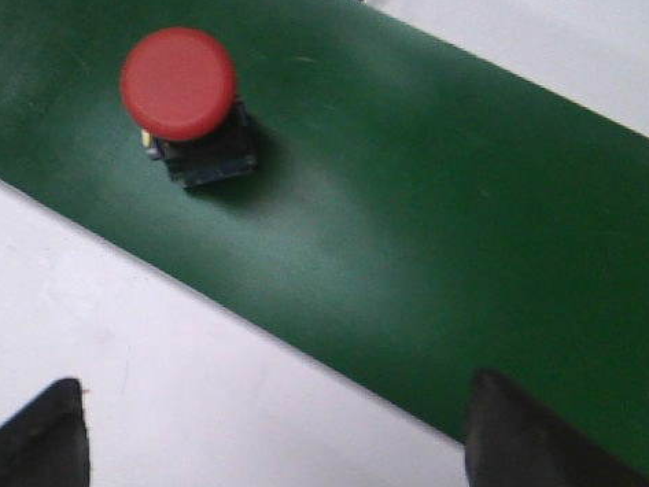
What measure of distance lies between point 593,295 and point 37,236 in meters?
0.271

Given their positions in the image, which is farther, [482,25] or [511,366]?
[482,25]

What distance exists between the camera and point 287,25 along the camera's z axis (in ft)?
0.981

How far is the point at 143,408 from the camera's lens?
0.339 m

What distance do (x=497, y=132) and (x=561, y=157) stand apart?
2.8cm

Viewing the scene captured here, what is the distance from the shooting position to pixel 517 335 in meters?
0.279

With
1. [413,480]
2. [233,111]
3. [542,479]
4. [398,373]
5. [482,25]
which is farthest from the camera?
[482,25]

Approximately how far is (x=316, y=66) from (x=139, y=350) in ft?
0.552

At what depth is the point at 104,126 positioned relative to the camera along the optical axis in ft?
0.956

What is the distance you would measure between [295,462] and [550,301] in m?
0.146

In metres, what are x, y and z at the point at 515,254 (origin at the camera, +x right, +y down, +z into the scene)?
(0.078, 0.004, 0.284)

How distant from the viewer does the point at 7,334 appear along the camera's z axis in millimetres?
344

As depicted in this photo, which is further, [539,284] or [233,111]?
[539,284]

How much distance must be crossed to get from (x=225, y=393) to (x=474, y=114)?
17.9 centimetres

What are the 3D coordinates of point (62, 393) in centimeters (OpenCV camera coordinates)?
(-4.1, 2.3, 10.2)

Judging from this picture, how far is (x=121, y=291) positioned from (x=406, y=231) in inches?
6.20

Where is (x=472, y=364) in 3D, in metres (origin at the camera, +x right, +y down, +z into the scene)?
(0.059, 0.048, 0.277)

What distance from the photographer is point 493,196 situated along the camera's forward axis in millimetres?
288

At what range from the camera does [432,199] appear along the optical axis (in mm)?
287

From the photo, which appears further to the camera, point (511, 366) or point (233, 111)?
point (511, 366)

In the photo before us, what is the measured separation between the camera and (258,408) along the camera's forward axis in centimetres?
33.9

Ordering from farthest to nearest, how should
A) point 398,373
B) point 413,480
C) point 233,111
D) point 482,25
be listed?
1. point 482,25
2. point 413,480
3. point 398,373
4. point 233,111

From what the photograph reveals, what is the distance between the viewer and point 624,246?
0.285m
